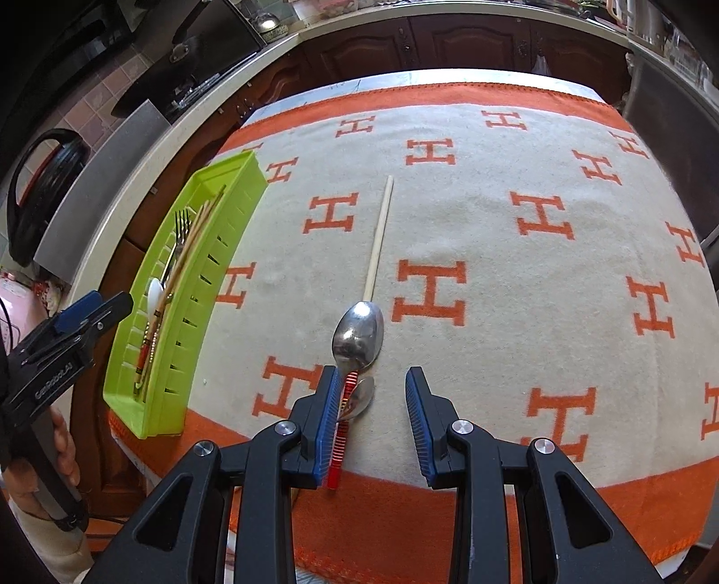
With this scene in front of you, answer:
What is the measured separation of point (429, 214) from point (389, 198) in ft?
0.127

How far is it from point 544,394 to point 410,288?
10.9cm

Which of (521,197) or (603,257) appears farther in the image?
(521,197)

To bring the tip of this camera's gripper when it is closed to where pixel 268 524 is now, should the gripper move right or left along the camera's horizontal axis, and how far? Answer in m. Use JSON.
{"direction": "left", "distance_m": 0.023}

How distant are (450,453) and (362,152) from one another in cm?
27.7

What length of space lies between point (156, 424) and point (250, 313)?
12.9 centimetres

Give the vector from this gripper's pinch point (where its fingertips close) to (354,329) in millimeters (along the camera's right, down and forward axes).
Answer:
(-11, -24, 33)

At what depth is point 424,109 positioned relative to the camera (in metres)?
0.267

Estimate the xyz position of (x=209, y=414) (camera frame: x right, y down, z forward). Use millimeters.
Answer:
(-133, 87, 185)

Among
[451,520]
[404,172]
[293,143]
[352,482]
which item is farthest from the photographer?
[293,143]

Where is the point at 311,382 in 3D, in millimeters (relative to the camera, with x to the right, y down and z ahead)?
(-40, 49, 174)

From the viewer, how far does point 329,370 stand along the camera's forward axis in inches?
4.54

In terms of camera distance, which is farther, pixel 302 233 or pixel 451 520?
pixel 302 233

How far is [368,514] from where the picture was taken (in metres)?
0.130

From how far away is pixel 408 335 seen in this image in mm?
169

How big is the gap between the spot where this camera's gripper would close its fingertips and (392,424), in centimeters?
3.9

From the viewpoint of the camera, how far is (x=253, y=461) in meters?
0.062

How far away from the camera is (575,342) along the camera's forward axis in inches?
5.35

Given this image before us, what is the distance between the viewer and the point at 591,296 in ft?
0.465

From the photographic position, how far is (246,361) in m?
0.194

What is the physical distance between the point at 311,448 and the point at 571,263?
0.192 m

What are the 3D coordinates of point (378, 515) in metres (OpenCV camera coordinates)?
(0.004, 0.122, 0.129)

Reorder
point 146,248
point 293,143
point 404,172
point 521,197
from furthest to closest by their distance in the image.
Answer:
point 146,248, point 293,143, point 404,172, point 521,197

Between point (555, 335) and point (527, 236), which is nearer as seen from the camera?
point (555, 335)

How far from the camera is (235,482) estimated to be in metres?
0.063

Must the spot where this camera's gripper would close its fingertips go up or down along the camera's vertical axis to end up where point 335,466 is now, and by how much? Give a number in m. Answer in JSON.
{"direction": "down", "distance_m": 0.057}

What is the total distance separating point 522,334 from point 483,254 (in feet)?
0.198
